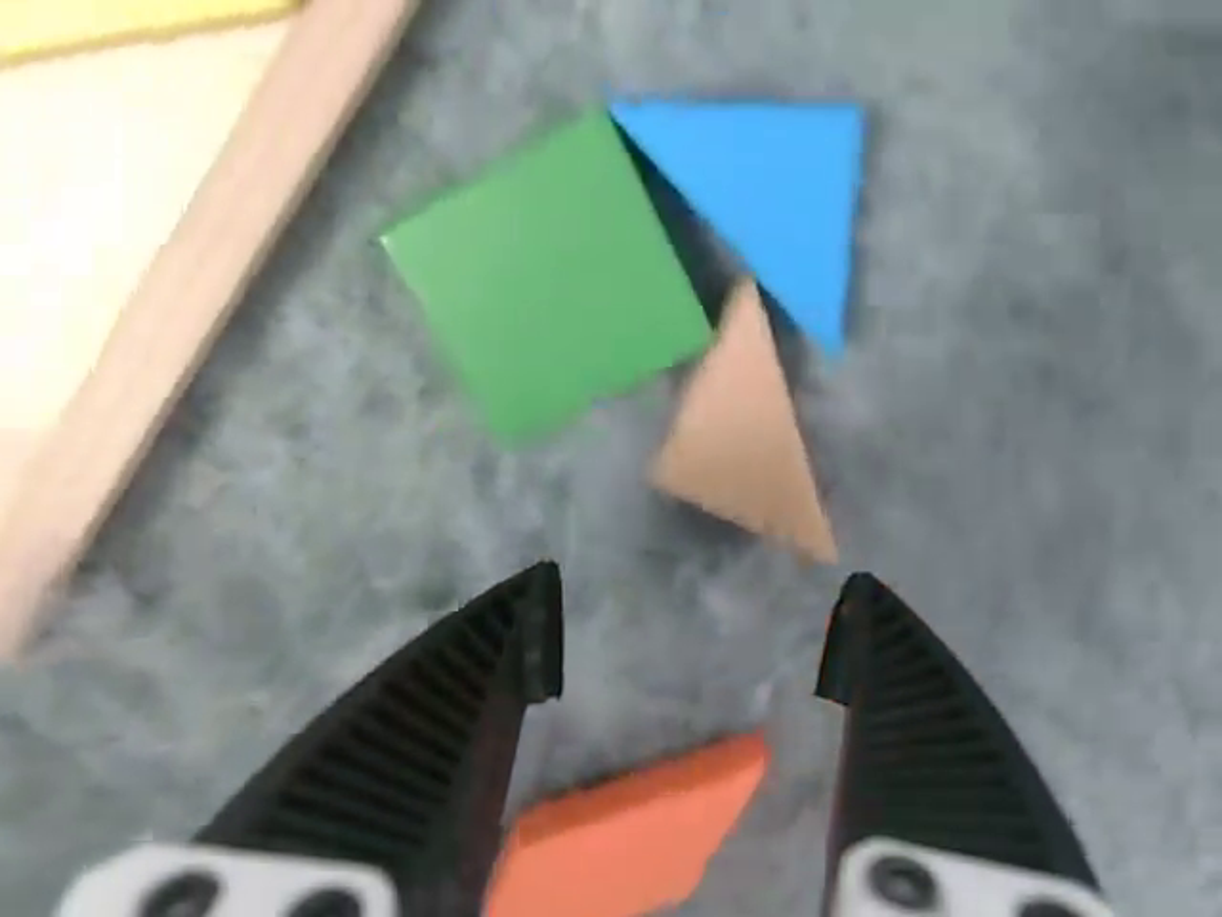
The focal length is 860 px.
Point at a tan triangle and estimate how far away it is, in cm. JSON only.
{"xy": [745, 432], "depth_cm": 14.0}
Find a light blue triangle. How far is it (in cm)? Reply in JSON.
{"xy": [768, 188], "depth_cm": 12.6}
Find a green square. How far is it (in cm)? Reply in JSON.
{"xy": [548, 277], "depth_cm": 12.6}
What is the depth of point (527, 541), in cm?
15.1
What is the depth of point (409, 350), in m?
0.137
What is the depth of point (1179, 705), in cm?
18.0
